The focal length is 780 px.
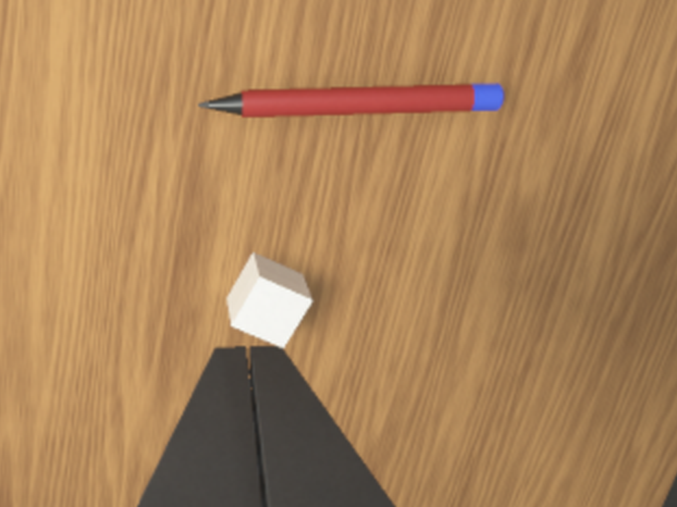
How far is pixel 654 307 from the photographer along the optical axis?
1.190ft

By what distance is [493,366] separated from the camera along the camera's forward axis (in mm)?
359

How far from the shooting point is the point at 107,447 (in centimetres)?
33.6

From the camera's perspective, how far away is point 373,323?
33.8 cm

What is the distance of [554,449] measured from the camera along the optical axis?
1.264 feet

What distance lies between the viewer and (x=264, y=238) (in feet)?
1.021
